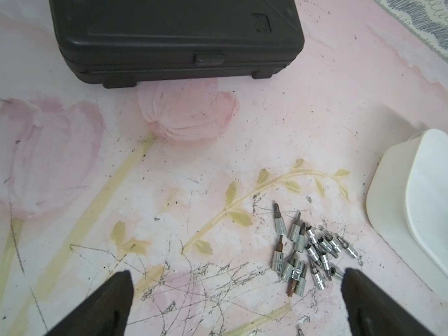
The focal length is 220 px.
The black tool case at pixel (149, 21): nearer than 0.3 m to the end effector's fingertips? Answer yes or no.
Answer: Yes
